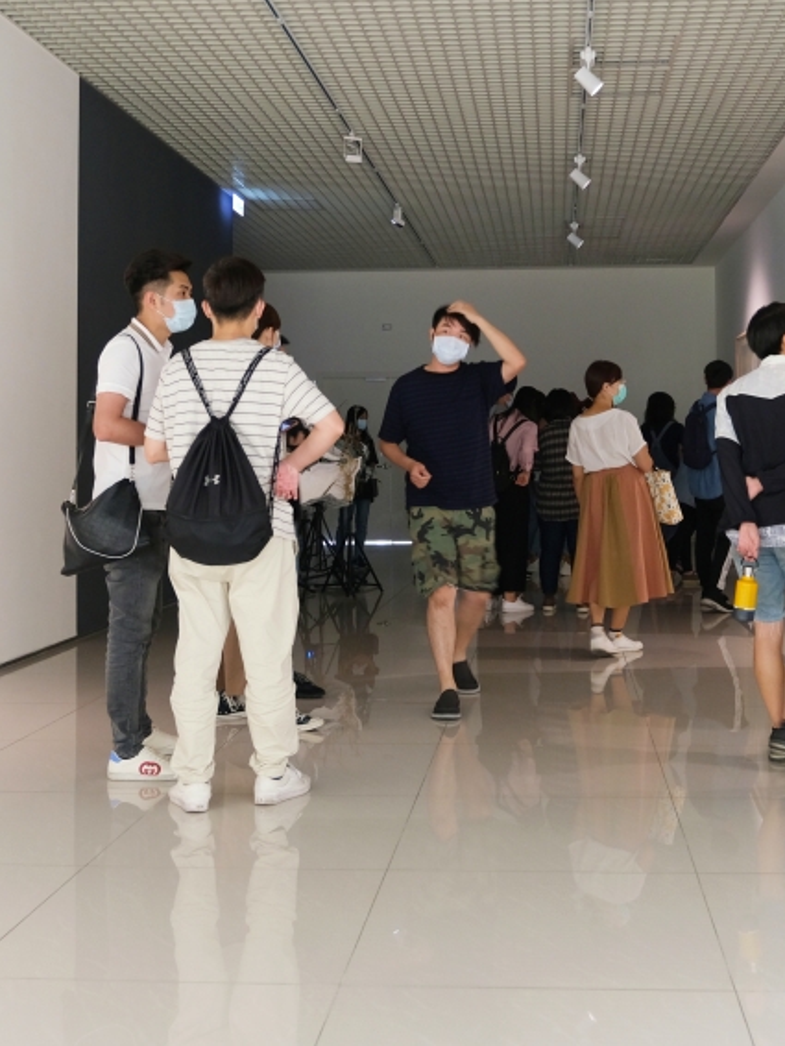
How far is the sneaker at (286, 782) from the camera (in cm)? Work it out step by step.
Edges: (254, 796), (310, 778)
Real size across the view ≈ 19.0 cm
Size in the image = sqrt((310 - 254)^2 + (796 - 778)^2) = 59 px
Focal length ≈ 1360 px
Depth = focal length * real size / size in the image = 1360 * 19.0 / 59 = 438.0 cm
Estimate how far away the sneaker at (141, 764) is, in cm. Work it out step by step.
Edges: (107, 767), (171, 766)
Real size across the view ≈ 21.9 cm
Size in the image = sqrt((171 - 107)^2 + (767 - 766)^2) = 64 px
Depth = focal length * real size / size in the image = 1360 * 21.9 / 64 = 465.4 cm
